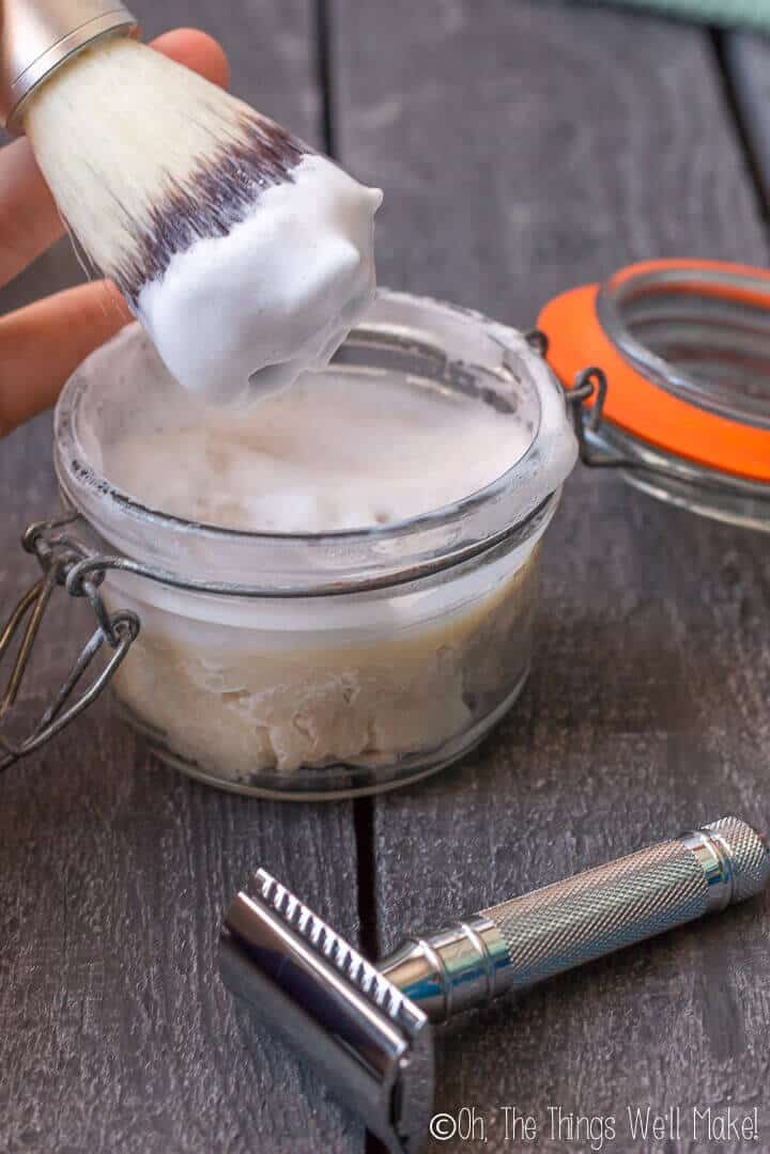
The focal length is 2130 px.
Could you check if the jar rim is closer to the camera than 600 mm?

yes

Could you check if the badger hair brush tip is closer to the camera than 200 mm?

no

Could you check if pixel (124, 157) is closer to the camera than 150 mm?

no

